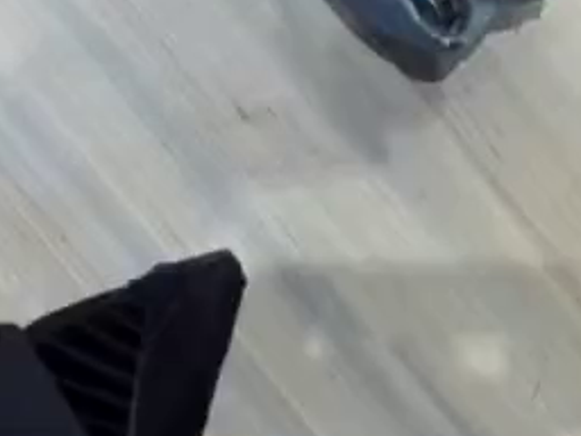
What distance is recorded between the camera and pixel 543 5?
1.337 ft

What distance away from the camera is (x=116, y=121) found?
41.3cm

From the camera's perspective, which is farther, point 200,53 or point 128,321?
point 200,53

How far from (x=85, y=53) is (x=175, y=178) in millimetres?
72

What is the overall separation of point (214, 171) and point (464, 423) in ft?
0.582

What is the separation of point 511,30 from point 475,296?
0.449 ft

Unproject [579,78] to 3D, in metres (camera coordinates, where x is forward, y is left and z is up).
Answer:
(0.411, -0.149, 0.072)

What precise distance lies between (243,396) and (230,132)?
0.129 metres

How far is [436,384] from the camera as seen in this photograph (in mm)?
414

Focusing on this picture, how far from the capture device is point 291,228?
1.357 ft

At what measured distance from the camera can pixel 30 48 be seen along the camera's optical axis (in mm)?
413

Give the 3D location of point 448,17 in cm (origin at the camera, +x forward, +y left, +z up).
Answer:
(37.5, -7.2, 9.3)

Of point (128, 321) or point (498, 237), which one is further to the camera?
point (498, 237)

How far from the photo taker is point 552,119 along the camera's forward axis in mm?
411

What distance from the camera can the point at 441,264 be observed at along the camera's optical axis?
1.355 ft

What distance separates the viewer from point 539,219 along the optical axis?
41.2 centimetres

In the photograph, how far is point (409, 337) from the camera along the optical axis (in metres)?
0.414

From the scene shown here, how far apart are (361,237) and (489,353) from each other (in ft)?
0.289

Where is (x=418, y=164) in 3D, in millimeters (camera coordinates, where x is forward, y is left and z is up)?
(412, -64, 27)

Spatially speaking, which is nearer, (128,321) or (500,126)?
(128,321)

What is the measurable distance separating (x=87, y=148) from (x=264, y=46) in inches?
3.82
